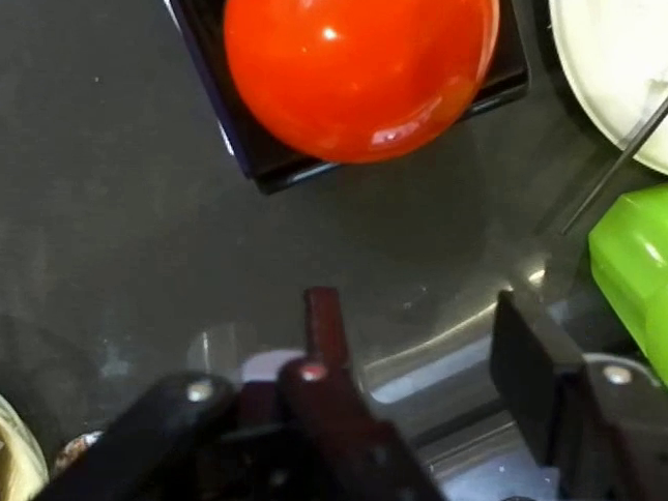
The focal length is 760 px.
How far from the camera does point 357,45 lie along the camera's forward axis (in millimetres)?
226

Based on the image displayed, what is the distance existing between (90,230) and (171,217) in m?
0.039

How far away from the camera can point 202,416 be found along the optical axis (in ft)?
0.361

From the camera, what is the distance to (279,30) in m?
0.228

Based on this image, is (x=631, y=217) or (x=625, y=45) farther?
(x=631, y=217)

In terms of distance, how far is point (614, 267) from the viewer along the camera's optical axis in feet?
1.179

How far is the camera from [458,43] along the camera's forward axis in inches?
9.28

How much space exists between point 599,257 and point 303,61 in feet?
0.697

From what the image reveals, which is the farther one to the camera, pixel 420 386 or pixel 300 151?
pixel 420 386

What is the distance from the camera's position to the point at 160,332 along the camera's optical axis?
1.262ft

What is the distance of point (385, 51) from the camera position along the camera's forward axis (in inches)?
9.00

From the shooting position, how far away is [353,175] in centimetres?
36.2

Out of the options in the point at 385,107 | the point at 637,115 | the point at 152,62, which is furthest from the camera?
the point at 637,115

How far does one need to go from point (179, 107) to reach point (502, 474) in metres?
0.235

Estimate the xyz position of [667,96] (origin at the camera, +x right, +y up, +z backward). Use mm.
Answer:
(151, 70, -356)

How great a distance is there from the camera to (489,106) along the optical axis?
275mm

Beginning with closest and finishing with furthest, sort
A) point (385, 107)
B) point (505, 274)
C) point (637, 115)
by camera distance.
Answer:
point (385, 107) < point (637, 115) < point (505, 274)

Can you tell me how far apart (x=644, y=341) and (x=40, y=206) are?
27.5 cm

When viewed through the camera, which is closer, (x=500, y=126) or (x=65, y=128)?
(x=65, y=128)

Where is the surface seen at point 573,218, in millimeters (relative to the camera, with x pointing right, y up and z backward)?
(107, 14, -349)

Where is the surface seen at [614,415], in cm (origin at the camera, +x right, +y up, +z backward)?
(4.2, -2.5, -11.7)

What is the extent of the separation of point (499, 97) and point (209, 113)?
132 mm

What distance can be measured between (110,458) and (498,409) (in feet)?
1.137
